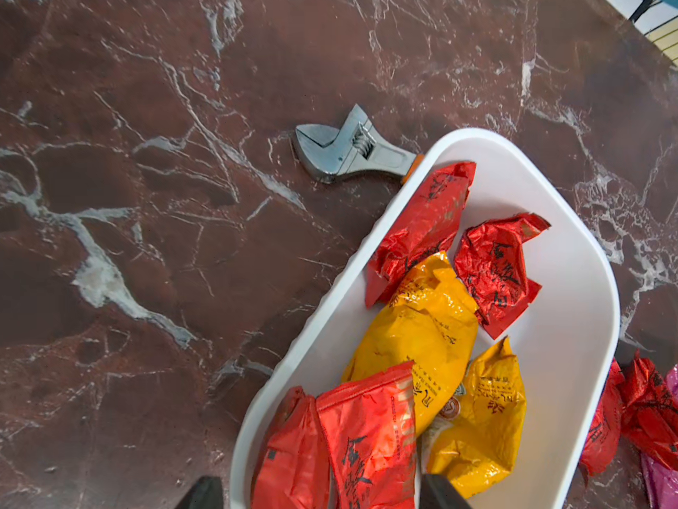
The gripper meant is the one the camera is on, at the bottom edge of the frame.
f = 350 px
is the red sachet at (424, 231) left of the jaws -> No
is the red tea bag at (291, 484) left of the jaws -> Yes
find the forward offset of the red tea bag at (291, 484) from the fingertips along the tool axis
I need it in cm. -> 2.2 cm
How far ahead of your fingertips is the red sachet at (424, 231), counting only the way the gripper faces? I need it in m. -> 0.122 m
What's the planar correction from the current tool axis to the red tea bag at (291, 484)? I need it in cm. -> 1.0 cm left and 2.9 cm down
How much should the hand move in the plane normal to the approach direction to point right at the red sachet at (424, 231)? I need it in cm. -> 5.7 cm right and 2.8 cm up
